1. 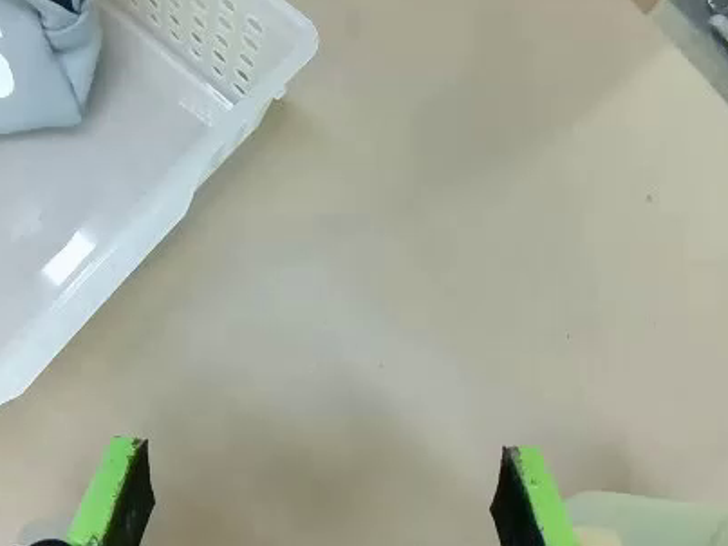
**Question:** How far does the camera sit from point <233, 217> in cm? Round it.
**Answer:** About 26 centimetres from the camera.

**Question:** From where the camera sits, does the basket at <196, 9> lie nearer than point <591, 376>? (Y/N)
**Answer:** Y

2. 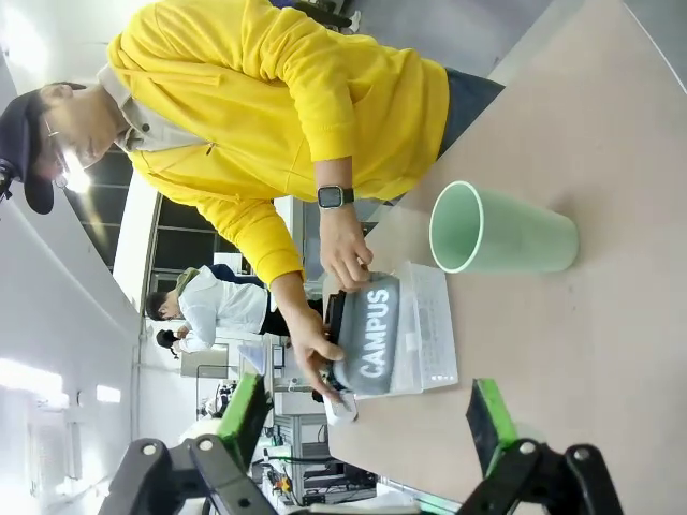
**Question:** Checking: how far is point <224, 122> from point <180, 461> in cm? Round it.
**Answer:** I get 66 centimetres.

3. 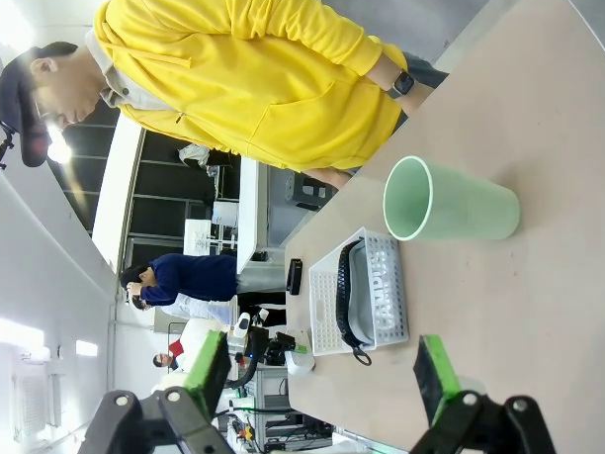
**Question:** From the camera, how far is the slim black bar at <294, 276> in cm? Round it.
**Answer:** Roughly 115 centimetres.

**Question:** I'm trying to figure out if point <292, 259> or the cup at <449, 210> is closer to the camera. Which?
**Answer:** The cup at <449, 210>, it seems.

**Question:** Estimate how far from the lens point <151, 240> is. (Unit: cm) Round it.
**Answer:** The camera is 549 centimetres from point <151, 240>.

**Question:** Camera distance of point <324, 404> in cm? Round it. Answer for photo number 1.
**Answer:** Looks like 26 centimetres.

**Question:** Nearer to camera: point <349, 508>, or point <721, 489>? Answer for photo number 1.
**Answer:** Looks like point <349, 508>.

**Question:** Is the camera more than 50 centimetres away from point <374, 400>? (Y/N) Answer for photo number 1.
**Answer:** N

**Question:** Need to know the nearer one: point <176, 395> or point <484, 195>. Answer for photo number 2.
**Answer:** Point <484, 195> is the nearer one.

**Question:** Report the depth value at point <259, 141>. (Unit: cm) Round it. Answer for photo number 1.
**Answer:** About 26 centimetres.

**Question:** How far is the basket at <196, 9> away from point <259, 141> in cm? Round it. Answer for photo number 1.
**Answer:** Close to 6 centimetres.

